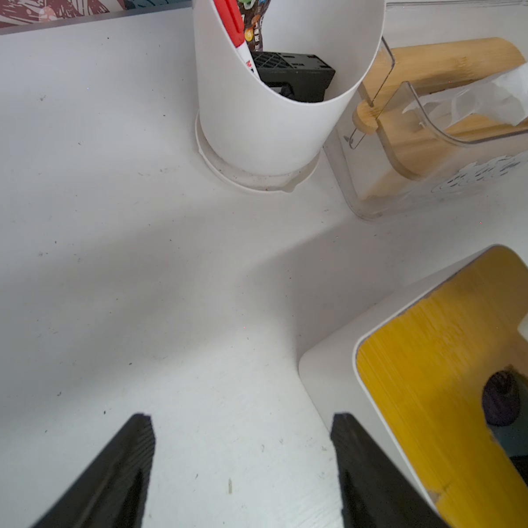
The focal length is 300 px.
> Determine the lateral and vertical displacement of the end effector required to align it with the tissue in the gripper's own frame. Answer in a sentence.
I'd say 0.151 m to the right and 0.089 m up.
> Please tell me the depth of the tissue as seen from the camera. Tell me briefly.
0.171 m or so.
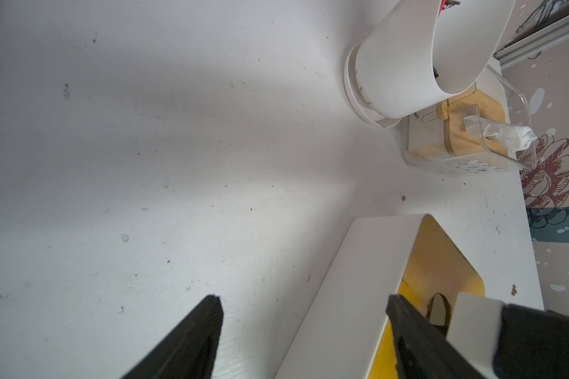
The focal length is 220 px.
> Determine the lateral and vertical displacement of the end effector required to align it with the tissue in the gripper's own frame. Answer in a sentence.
I'd say 0.242 m to the right and 0.017 m up.
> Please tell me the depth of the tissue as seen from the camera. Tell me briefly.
0.251 m or so.
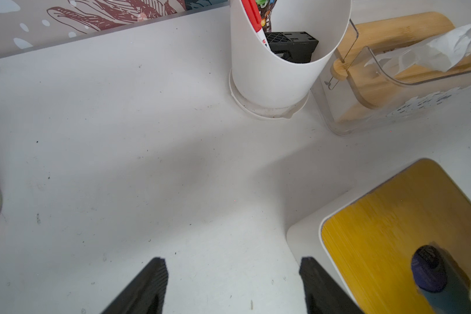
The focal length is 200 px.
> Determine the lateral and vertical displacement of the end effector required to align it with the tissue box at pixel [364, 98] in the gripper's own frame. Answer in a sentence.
I'd say 0.144 m to the right and 0.042 m up.
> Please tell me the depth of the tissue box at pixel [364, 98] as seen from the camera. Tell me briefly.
0.216 m or so.
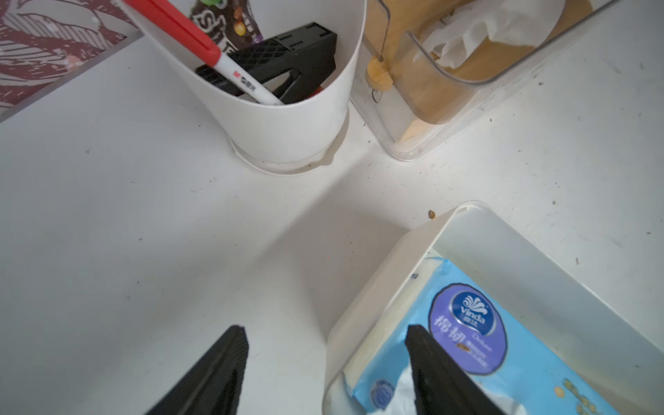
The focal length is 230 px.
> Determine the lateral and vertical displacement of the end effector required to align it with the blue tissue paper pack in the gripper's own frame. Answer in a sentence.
I'd say 0.105 m to the right and 0.049 m down.
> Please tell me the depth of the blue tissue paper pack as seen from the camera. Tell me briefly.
0.131 m or so.
